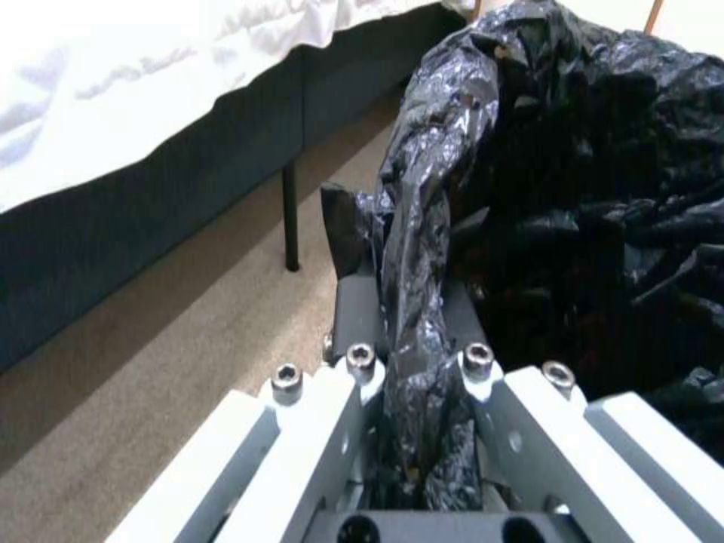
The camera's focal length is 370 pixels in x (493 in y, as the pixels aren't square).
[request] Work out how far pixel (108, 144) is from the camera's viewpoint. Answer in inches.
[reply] 10.1 inches
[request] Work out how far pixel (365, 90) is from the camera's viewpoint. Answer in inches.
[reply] 28.6 inches
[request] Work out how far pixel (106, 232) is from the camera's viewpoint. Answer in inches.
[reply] 12.9 inches
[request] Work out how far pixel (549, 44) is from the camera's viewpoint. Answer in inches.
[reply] 5.7 inches
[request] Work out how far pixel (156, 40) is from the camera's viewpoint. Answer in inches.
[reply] 10.3 inches
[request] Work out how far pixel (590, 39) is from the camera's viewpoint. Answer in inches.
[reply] 6.2 inches
